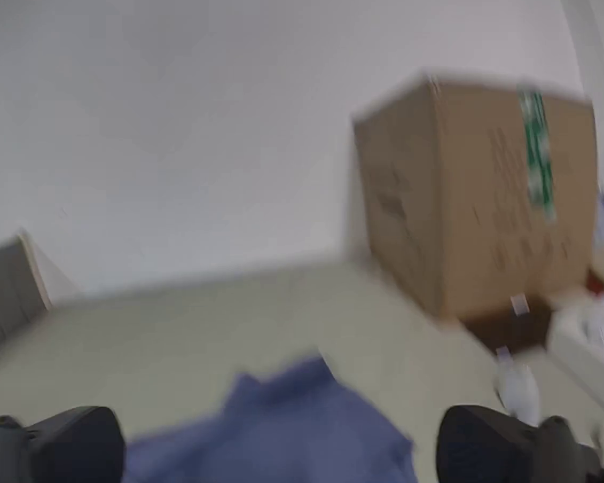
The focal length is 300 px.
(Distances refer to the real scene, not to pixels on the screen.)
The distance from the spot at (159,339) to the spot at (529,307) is 947 mm.
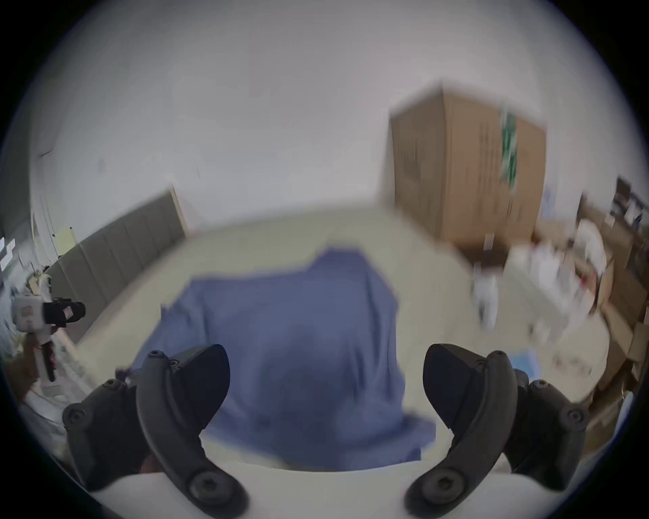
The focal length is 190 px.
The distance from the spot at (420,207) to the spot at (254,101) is 1062 mm.
